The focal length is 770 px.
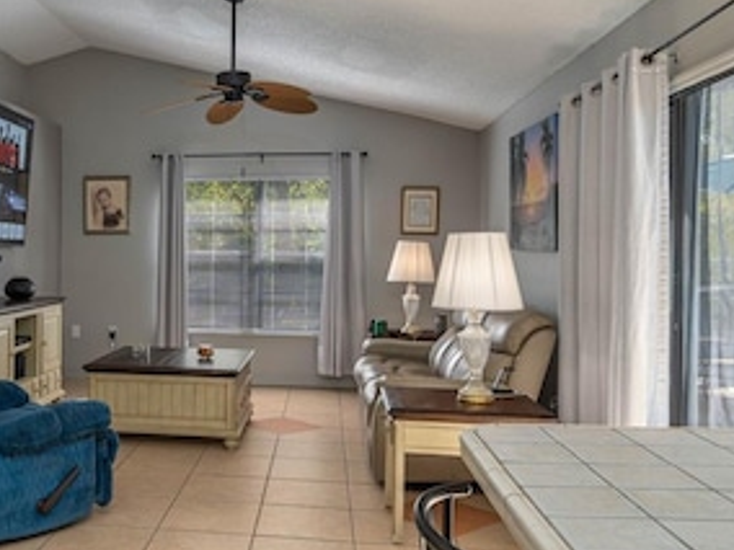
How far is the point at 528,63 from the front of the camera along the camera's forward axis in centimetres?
503

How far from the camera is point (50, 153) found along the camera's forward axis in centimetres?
677

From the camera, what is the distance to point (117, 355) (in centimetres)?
527

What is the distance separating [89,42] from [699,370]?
18.3 ft

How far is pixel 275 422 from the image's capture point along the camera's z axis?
5.84m

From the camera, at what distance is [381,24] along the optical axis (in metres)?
4.57

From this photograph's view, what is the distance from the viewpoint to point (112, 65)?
23.0 feet

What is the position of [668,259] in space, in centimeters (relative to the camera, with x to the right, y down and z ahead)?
(120, -7, 355)

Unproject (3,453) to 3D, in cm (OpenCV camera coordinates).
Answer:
(-152, 75, 303)

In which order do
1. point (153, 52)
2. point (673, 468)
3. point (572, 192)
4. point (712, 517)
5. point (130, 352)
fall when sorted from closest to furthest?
point (712, 517), point (673, 468), point (572, 192), point (130, 352), point (153, 52)

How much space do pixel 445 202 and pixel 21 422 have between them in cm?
494

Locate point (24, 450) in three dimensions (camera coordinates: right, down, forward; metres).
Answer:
(-1.46, 0.75, 3.10)

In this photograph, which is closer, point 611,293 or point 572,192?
point 611,293

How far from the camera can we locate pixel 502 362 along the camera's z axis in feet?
15.3

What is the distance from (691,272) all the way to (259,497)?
2.26 metres

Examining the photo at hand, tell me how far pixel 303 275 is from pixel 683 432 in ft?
18.4

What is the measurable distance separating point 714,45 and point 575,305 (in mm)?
1484

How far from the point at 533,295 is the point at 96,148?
4.16 m

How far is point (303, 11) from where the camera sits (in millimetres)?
4582

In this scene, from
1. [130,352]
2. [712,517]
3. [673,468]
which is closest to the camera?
[712,517]

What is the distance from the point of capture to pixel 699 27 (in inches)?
129

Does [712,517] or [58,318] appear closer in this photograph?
[712,517]

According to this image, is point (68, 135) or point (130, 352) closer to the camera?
point (130, 352)
